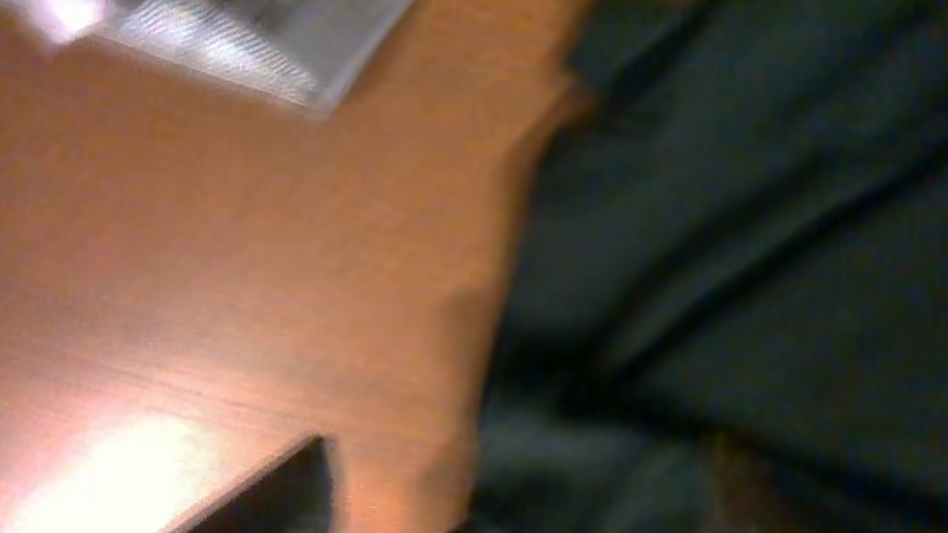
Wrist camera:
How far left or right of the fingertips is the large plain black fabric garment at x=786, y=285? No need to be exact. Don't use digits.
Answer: ten centimetres to the right
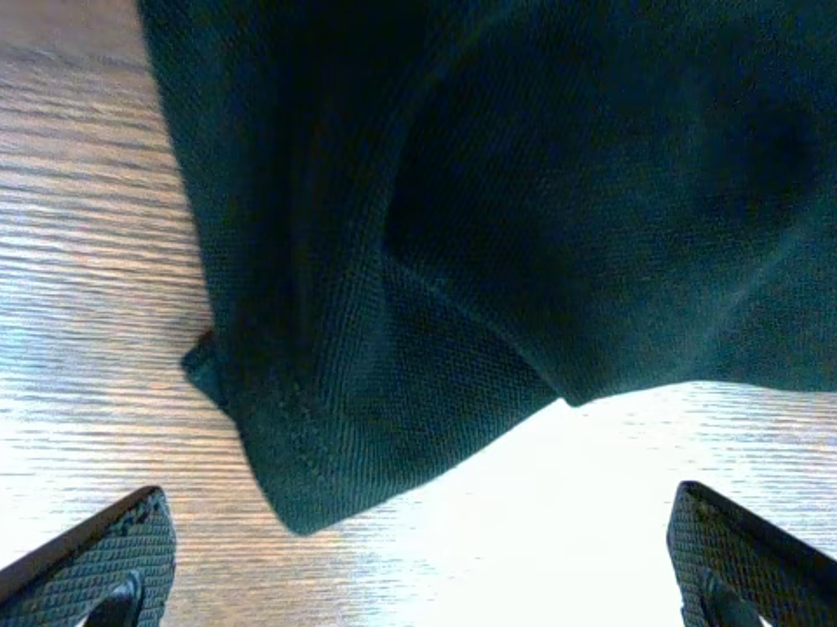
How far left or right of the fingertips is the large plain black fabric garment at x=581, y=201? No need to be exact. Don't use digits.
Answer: three centimetres to the right
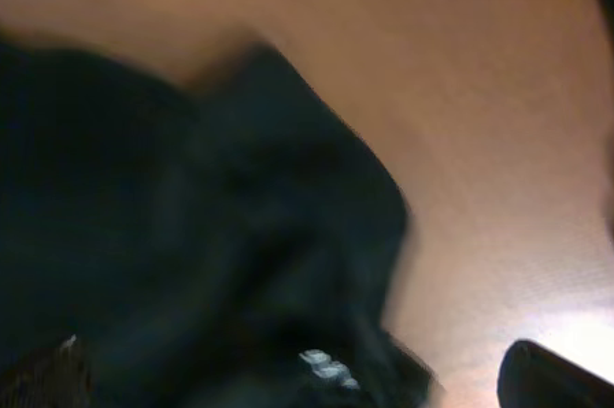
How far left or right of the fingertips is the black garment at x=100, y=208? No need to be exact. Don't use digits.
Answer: twelve centimetres to the left
